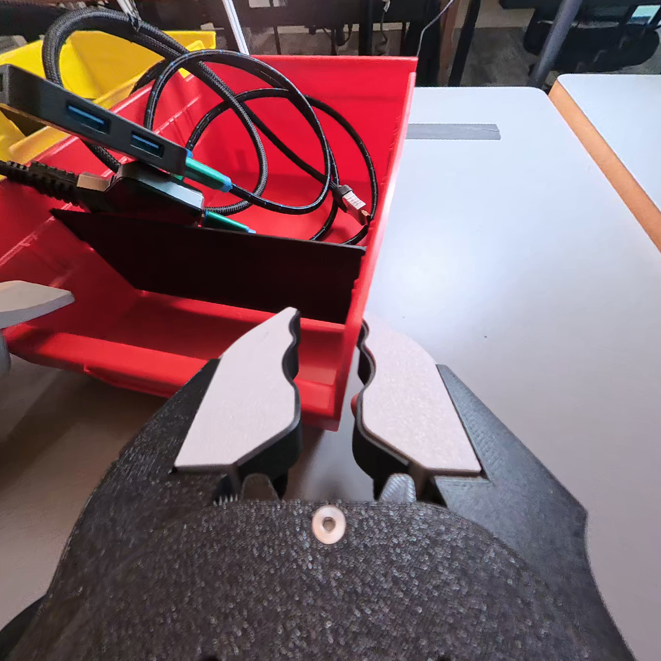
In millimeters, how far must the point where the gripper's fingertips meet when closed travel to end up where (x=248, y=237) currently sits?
60

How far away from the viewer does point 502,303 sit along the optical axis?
22.0 centimetres

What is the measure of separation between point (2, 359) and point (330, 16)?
5.674ft

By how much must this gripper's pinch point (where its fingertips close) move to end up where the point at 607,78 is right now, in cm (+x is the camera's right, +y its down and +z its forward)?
(41.8, -37.1, 27.2)

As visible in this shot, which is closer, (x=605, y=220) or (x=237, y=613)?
(x=237, y=613)

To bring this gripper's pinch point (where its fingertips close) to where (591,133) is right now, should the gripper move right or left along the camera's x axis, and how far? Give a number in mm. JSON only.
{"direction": "right", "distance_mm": 322}

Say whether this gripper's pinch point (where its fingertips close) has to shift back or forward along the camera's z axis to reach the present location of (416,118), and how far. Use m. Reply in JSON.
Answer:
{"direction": "forward", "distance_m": 0.262}

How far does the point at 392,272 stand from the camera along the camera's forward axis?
243 millimetres

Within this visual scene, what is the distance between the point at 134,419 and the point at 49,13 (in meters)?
2.230

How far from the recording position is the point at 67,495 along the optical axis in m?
0.160

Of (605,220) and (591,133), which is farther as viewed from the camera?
(591,133)

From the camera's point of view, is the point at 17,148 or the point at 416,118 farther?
the point at 416,118

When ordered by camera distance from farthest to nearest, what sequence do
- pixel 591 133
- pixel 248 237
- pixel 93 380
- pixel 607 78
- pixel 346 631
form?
pixel 607 78 > pixel 591 133 > pixel 93 380 > pixel 248 237 > pixel 346 631

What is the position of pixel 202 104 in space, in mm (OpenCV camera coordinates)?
(-123, -216, 265)

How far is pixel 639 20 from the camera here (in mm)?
1474

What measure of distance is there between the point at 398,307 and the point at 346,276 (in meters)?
0.081

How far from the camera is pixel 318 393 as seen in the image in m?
0.129

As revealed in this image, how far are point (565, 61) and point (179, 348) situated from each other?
7.412 feet

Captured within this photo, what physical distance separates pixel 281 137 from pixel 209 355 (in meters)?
0.239

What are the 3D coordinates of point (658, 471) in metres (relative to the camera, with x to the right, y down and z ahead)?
(0.180, 0.078, 0.152)

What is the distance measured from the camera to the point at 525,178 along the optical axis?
31.0 centimetres

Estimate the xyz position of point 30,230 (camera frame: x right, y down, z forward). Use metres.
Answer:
(-0.175, -0.058, 0.162)

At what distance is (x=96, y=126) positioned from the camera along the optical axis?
0.118 meters

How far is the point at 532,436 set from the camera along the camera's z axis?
0.543 ft

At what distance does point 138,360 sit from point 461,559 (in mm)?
155

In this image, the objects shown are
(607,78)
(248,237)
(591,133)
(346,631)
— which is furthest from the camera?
(607,78)

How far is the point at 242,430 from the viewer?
0.230ft
